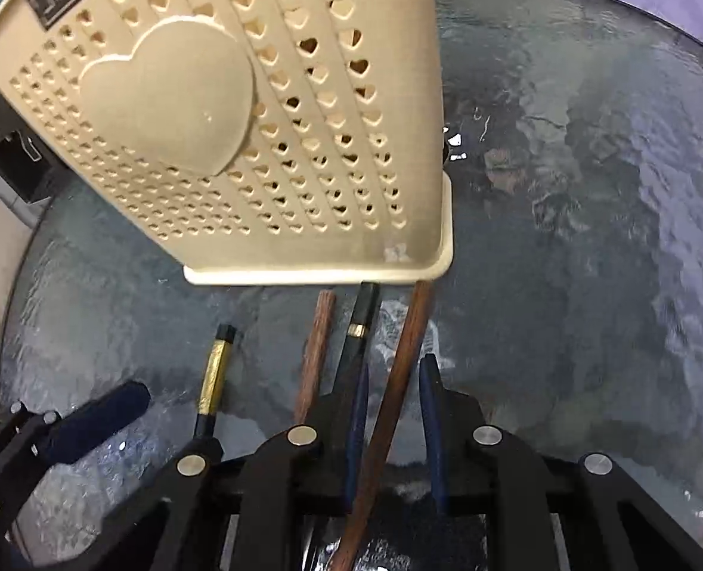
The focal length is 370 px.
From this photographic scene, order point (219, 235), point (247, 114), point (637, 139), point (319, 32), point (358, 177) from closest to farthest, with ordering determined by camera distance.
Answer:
point (319, 32)
point (247, 114)
point (358, 177)
point (219, 235)
point (637, 139)

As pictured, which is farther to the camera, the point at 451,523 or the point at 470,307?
the point at 470,307

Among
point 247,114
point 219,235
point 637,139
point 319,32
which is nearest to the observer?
point 319,32

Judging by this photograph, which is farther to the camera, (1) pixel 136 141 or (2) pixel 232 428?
(2) pixel 232 428

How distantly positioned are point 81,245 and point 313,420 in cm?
28.2

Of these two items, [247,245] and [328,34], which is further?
[247,245]

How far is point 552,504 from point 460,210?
141mm

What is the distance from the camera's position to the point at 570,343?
131 mm

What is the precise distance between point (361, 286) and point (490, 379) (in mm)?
67

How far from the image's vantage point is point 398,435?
0.13 metres

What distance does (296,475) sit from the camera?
68mm

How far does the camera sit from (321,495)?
6.5 centimetres

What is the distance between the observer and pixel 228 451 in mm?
150

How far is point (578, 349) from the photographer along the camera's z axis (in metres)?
0.13

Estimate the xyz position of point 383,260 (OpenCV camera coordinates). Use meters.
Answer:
(0.013, -0.010, 0.153)

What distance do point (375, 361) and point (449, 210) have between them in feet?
0.26

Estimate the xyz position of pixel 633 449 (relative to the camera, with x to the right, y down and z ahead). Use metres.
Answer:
(0.109, 0.068, 0.103)

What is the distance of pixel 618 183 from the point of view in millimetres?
156

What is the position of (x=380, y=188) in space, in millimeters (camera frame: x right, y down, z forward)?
(9, -30, 113)

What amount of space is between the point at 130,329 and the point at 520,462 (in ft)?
0.70

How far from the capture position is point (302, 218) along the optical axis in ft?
0.43

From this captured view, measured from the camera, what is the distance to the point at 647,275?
132 millimetres

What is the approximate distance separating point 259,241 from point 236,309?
1.87 inches
